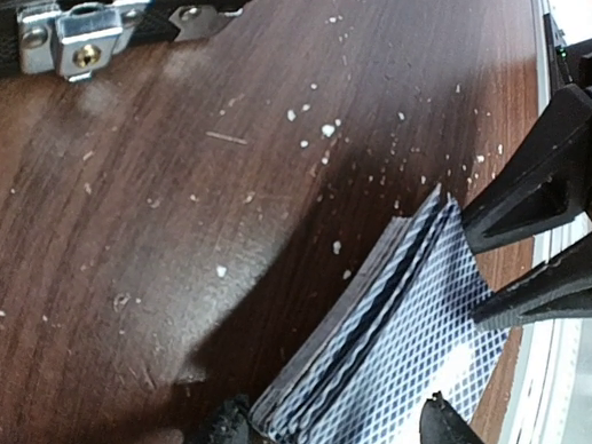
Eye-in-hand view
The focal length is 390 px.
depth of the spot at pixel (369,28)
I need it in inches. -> 5.9 in
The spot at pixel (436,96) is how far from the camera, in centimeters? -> 17.5 cm
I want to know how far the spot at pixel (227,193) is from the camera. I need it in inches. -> 4.1 in
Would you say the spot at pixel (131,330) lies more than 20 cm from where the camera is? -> no
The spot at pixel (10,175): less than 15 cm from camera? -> yes
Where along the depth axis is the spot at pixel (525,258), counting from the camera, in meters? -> 0.221 m
